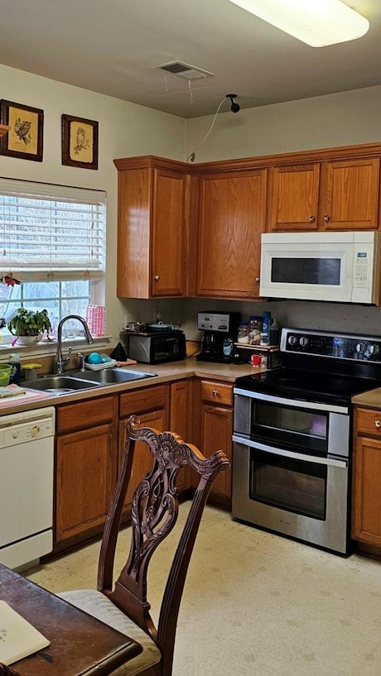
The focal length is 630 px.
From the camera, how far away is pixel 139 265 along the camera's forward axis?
13.9 ft

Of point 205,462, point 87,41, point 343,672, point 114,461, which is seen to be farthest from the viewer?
point 114,461

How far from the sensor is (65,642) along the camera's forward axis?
4.58 ft

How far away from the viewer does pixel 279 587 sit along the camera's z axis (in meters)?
3.18

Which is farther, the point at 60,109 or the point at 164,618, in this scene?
the point at 60,109

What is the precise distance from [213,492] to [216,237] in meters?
1.71

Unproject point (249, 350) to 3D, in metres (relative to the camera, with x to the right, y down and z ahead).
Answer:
(0.41, 0.08, 4.39)

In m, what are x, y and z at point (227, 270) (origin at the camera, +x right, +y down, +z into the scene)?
(0.25, -0.47, 4.33)

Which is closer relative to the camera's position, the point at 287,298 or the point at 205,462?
the point at 205,462

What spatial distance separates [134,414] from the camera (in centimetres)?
373

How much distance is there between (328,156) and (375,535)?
7.01 feet

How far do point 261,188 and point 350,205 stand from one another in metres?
0.66

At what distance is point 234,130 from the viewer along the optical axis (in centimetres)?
453

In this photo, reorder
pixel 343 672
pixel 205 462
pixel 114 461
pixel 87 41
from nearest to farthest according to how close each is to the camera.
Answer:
pixel 205 462, pixel 343 672, pixel 87 41, pixel 114 461

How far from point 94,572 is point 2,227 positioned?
76.6 inches

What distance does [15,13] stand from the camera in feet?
9.01

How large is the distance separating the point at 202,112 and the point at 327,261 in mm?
1674

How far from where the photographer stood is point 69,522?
11.2ft

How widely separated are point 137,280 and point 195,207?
704 mm

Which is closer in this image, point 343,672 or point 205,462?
point 205,462

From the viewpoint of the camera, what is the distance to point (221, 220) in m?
4.33

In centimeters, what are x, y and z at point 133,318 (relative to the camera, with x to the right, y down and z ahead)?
(-41, -14, 454)

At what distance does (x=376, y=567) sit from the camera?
341 cm
